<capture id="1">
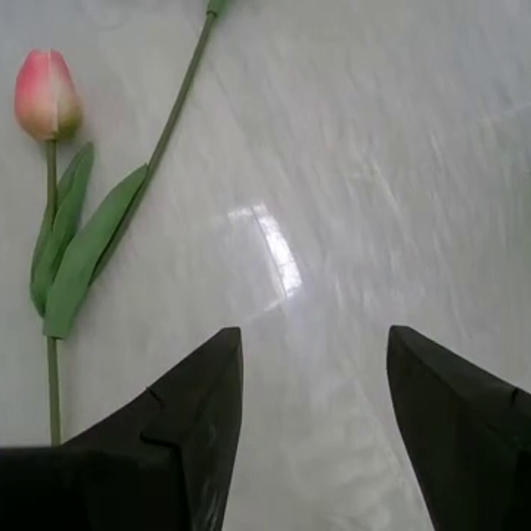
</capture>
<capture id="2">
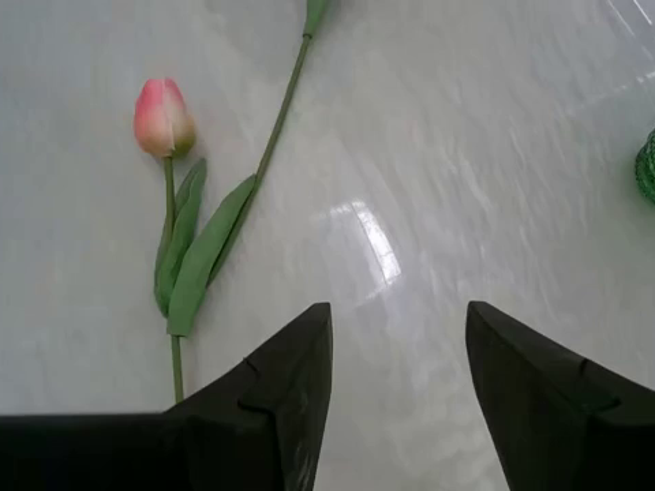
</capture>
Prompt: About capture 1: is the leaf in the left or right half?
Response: left

